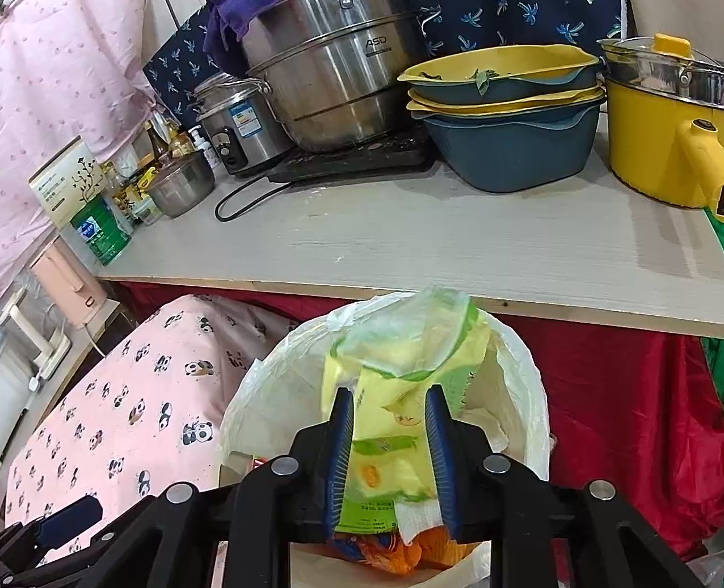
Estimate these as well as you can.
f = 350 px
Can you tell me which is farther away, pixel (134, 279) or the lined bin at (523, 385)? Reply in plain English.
Checking pixel (134, 279) against the lined bin at (523, 385), the farther from the camera turns out to be pixel (134, 279).

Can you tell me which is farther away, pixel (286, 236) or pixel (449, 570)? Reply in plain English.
Checking pixel (286, 236) against pixel (449, 570), the farther from the camera turns out to be pixel (286, 236).

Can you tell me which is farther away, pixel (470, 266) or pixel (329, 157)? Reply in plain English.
Checking pixel (470, 266) against pixel (329, 157), the farther from the camera turns out to be pixel (329, 157).

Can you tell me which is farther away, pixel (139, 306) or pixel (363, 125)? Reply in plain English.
Checking pixel (139, 306) against pixel (363, 125), the farther from the camera turns out to be pixel (139, 306).

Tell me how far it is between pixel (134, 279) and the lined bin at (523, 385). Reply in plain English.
Straight-line distance, pixel (134, 279) to the lined bin at (523, 385): 29.0 inches.

